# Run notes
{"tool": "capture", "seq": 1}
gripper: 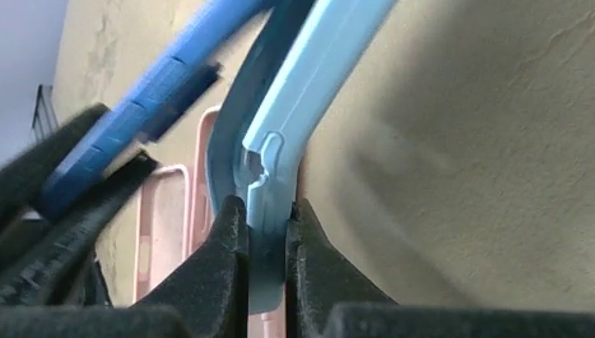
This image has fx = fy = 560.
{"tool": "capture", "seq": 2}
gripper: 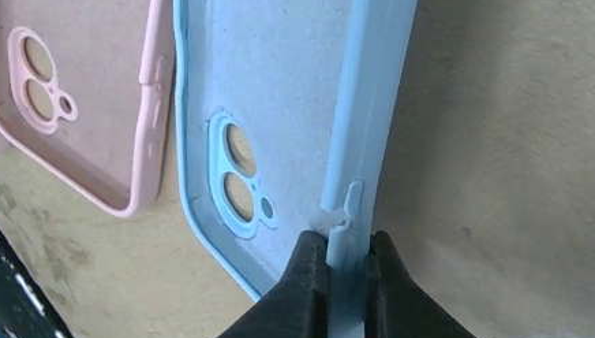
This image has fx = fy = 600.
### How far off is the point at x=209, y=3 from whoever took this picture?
15.4cm

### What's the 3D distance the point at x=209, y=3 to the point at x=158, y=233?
9.7cm

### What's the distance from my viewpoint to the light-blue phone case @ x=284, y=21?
13.6cm

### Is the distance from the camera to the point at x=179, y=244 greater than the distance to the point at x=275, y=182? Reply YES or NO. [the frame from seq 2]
YES

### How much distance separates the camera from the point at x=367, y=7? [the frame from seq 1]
9.0cm

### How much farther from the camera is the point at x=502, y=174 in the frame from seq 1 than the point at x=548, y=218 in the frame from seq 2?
2.0cm

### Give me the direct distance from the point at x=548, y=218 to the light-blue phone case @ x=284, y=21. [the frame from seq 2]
7.5cm

